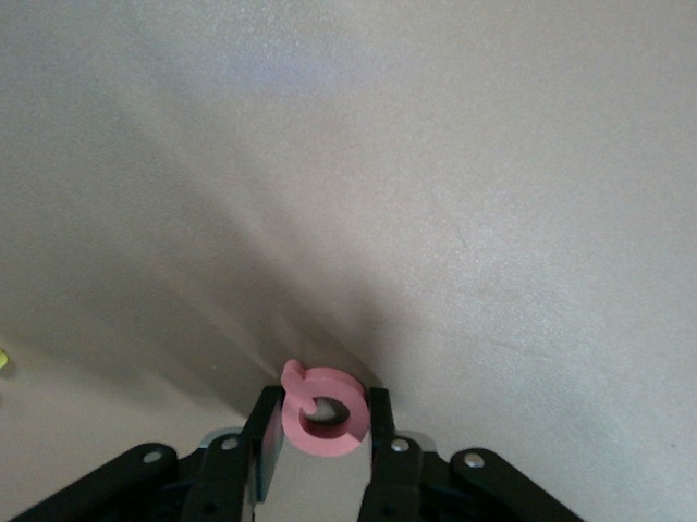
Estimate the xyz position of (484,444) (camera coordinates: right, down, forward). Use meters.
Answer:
(0.052, 0.070, 0.165)

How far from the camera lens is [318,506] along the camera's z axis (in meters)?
0.170

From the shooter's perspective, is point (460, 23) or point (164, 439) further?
point (164, 439)

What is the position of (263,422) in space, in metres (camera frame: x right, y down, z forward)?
(-0.028, 0.050, 0.133)

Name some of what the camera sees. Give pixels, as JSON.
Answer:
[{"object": "pink ring-shaped letter", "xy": [323, 422]}]

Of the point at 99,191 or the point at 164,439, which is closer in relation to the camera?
the point at 99,191

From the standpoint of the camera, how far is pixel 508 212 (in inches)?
5.56

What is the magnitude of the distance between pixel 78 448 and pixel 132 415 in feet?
0.086

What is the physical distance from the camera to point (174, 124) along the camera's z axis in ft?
0.428

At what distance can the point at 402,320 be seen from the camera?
0.150 meters

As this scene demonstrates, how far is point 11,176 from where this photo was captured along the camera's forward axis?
133mm

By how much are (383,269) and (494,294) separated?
1.60 inches

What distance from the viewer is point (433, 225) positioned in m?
0.142

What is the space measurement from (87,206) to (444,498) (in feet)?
0.452

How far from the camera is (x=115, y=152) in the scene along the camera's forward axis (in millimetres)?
132

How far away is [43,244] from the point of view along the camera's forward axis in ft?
0.455

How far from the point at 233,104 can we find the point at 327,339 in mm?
84

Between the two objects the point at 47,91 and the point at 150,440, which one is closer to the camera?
the point at 47,91
